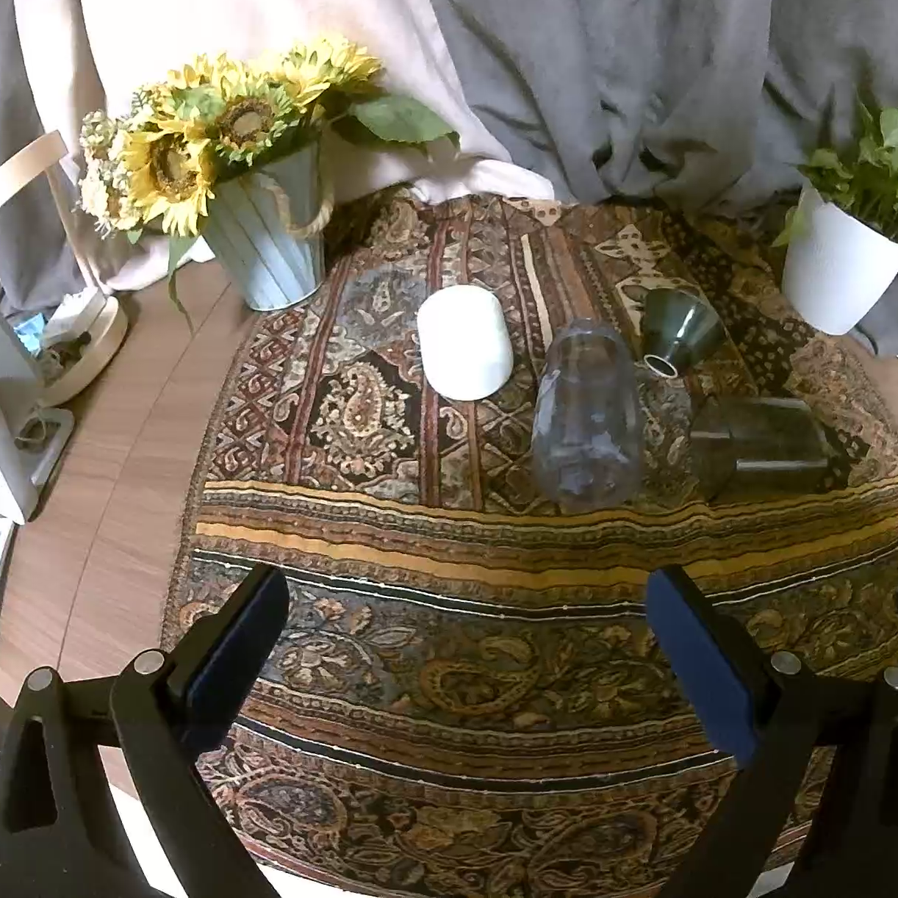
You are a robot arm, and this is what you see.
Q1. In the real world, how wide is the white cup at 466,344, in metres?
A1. The white cup at 466,344: about 0.065 metres.

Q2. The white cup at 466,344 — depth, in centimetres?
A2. It's about 30.5 centimetres away.

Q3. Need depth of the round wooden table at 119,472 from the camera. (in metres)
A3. Close to 0.325 metres.

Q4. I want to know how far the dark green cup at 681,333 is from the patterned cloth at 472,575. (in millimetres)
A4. Roughly 241 millimetres in a straight line.

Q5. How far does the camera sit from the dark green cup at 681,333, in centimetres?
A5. That's 32.0 centimetres.

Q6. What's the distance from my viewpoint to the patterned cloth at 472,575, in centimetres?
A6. 26.6 centimetres from the camera.

